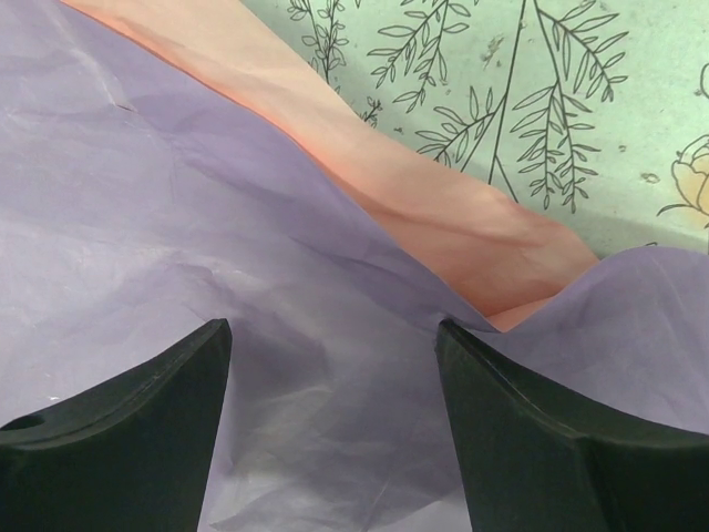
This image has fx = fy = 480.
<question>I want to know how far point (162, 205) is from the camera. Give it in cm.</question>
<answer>I'd say 15.6 cm.</answer>
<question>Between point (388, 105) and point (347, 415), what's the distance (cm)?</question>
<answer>About 9.6 cm, straight-line.</answer>
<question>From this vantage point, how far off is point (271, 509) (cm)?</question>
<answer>Looks like 16.2 cm.</answer>
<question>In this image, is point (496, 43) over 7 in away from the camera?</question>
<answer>No.</answer>
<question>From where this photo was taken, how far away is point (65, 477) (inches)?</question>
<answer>Approximately 2.4 in.</answer>
